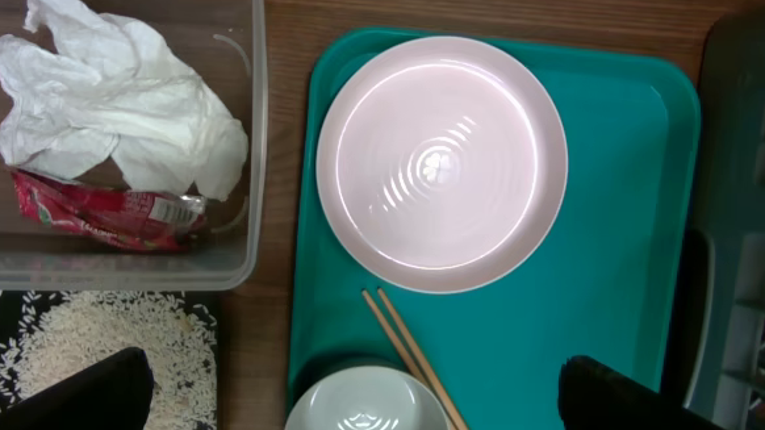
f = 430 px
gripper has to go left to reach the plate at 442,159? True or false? False
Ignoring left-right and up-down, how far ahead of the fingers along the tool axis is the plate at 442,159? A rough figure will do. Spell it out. Two hundred forty-four millimetres
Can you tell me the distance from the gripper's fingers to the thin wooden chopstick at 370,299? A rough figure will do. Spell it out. Two hundred forty-two millimetres
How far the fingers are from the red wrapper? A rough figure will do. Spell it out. Two hundred sixty-one millimetres
